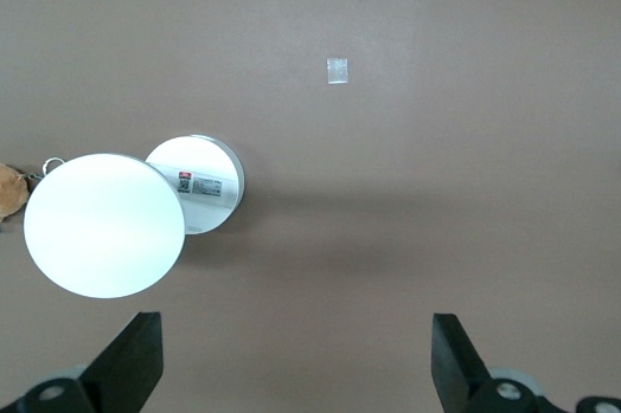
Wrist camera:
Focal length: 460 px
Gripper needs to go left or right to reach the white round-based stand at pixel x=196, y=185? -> Hmm, left.
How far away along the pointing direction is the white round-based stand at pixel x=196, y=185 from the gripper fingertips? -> Roughly 0.382 meters ahead of the tips.
